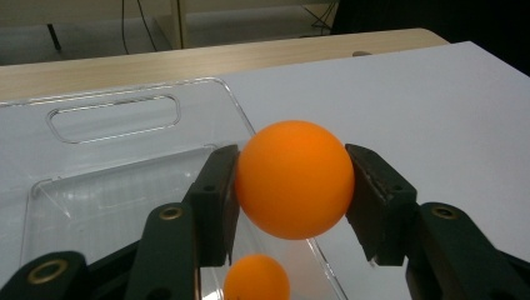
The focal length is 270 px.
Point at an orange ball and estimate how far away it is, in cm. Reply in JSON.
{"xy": [295, 180], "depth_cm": 7.1}
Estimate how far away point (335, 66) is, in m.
0.396
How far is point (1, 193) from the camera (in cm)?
20.5
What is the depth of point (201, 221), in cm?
7.2
